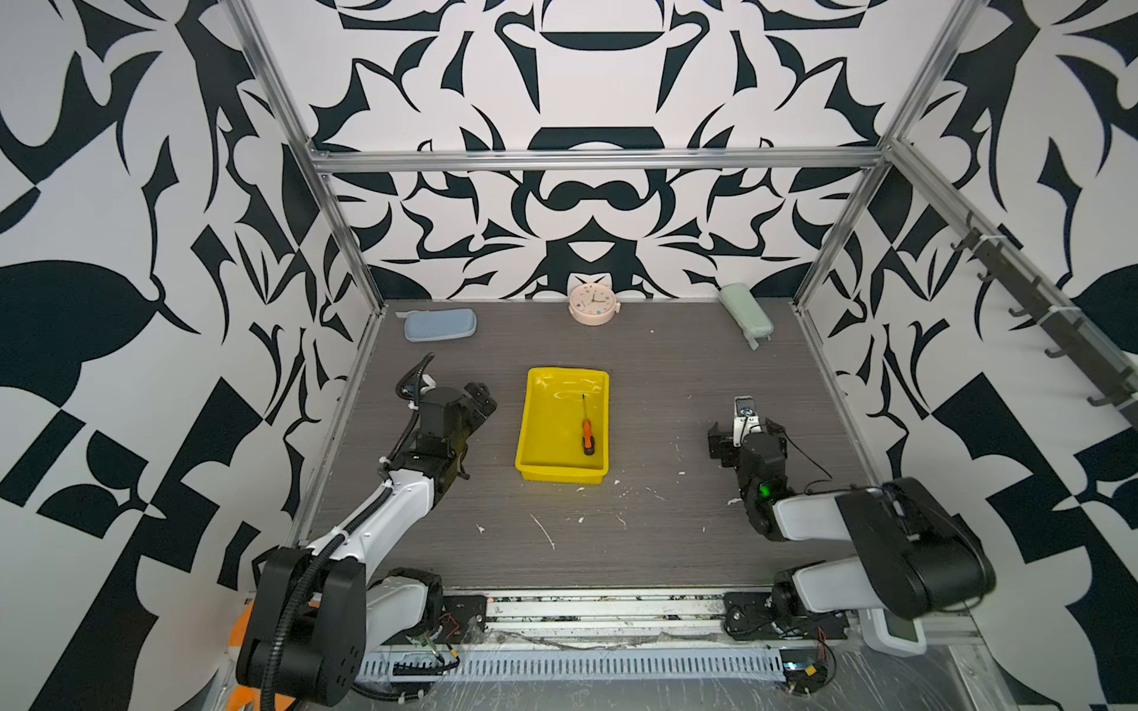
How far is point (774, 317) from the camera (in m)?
1.20
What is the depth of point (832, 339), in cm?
115.7
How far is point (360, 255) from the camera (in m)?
1.15
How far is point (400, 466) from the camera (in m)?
0.62
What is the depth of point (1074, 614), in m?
0.60
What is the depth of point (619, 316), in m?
1.20
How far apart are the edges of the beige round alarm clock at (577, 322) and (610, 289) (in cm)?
13.5
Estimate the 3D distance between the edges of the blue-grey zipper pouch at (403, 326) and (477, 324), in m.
0.19
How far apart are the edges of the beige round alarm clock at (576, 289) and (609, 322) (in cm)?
13.2
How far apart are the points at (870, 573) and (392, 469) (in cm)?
58.3
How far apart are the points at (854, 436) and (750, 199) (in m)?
0.60
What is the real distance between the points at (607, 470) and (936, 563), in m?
0.50
